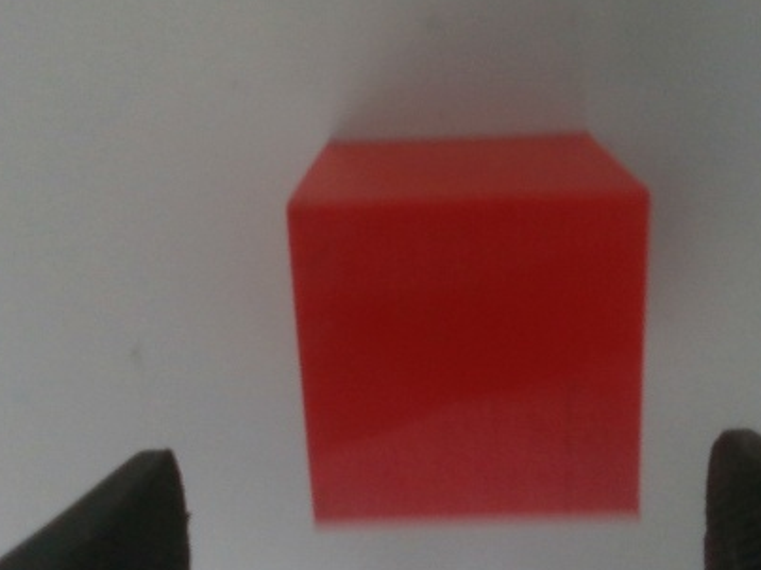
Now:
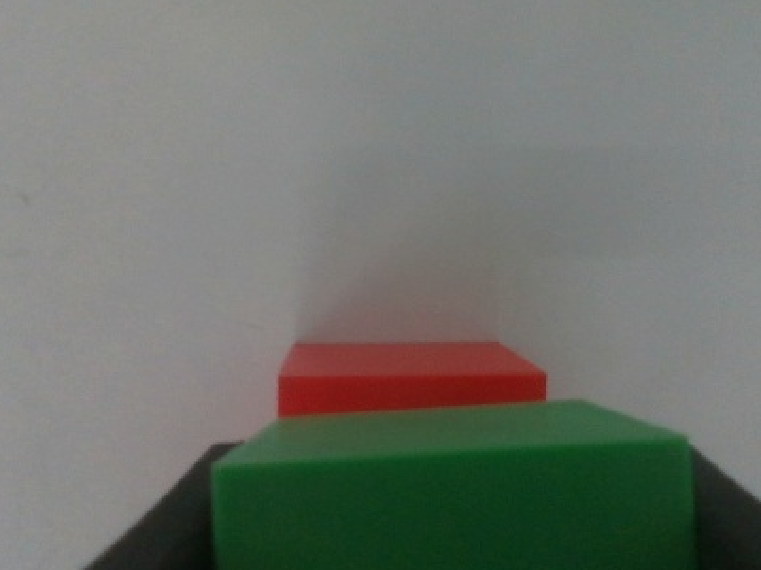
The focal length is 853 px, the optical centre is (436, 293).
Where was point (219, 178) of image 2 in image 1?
out of view
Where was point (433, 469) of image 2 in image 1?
moved
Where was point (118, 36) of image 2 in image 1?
out of view
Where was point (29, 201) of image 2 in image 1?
out of view
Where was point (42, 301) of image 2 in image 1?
out of view
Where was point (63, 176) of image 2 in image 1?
out of view
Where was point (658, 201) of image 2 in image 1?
out of view
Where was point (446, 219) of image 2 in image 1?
out of view
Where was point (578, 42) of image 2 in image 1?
out of view
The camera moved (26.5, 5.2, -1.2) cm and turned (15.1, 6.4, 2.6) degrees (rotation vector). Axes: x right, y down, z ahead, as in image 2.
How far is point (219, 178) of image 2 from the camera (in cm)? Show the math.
Match in image 1: out of view, so can't triangulate
Depth by eye ≈ 19.8 cm
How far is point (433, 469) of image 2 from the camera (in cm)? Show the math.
Match in image 1: it moved, so can't triangulate
Depth by eye ≈ 9.5 cm
